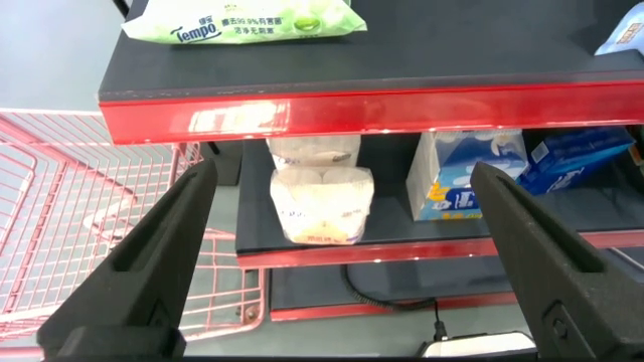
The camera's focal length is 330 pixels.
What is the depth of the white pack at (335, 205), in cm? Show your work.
Actual size ≈ 14.9 cm
Edges: (275, 205), (369, 205)
Apparent size = 369 - 275 = 94 px
Depth = focal length * actual size / apparent size = 330 * 14.9 / 94 = 52.3 cm
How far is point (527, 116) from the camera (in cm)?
27.3
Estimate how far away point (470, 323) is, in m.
1.038
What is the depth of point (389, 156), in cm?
71.4
